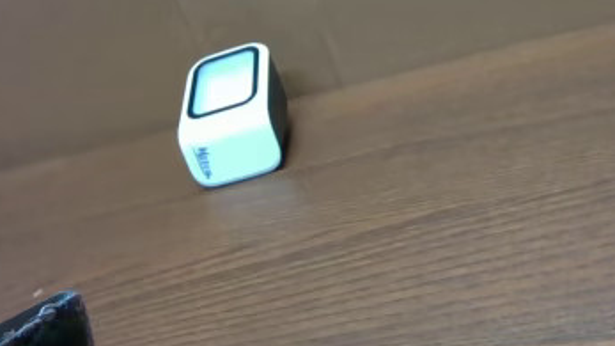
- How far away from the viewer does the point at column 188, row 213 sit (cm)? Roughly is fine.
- 53 centimeters.
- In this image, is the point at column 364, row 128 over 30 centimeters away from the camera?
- Yes.
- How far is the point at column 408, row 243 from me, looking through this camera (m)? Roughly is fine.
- 0.39 meters.
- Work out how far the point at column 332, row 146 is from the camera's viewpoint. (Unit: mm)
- 541 millimeters.
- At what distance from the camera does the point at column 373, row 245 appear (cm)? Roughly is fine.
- 40 centimeters.
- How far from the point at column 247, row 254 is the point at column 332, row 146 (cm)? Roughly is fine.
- 14 centimeters.
